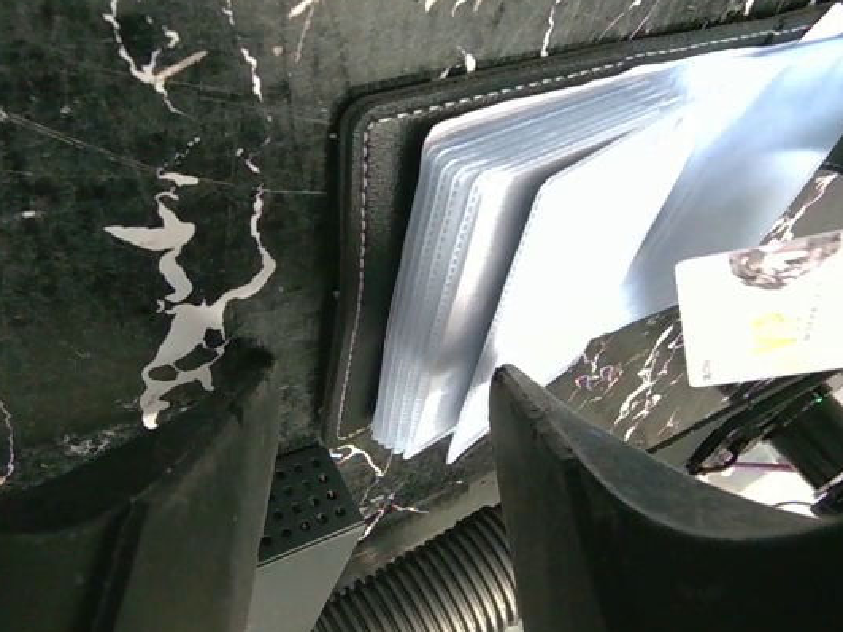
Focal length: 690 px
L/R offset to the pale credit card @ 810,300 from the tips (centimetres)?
Right: 11 cm
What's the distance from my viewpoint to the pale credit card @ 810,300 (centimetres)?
~17 cm
